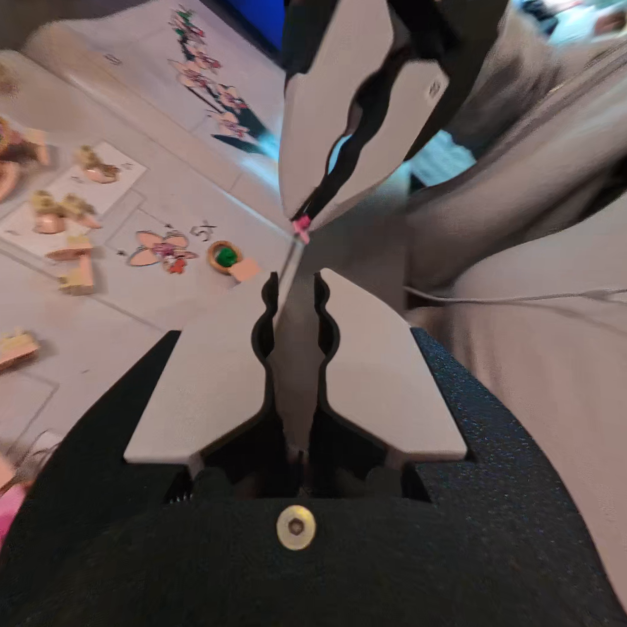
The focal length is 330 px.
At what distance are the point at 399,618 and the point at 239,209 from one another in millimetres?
194

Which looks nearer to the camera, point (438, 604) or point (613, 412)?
point (438, 604)

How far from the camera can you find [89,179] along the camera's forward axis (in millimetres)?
150

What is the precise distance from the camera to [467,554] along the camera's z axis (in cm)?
5.0

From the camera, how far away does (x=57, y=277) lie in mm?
126

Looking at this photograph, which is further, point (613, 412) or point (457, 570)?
point (613, 412)

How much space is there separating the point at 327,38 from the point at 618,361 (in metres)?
0.20

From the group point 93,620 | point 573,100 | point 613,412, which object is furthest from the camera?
point 573,100

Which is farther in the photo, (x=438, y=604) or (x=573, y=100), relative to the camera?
(x=573, y=100)

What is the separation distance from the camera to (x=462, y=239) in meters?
0.30

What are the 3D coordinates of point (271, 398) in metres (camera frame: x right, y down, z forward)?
(-0.010, 0.019, 0.075)

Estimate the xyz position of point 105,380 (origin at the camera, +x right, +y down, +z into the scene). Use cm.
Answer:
(-7.9, 2.5, 12.3)

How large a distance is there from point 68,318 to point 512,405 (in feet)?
0.71

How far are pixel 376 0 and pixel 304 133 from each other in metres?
0.05

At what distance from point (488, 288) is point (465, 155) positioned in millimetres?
209

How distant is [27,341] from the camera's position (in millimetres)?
107

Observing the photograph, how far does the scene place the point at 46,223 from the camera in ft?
0.43

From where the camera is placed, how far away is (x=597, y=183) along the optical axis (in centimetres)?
25.3

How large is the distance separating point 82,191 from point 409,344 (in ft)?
0.52

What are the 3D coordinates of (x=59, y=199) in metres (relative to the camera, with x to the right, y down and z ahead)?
(-0.112, -0.051, 0.138)

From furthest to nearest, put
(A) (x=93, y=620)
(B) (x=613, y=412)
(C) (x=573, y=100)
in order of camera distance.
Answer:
1. (C) (x=573, y=100)
2. (B) (x=613, y=412)
3. (A) (x=93, y=620)

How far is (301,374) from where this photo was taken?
0.18 m

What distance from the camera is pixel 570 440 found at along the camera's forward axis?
0.548 ft
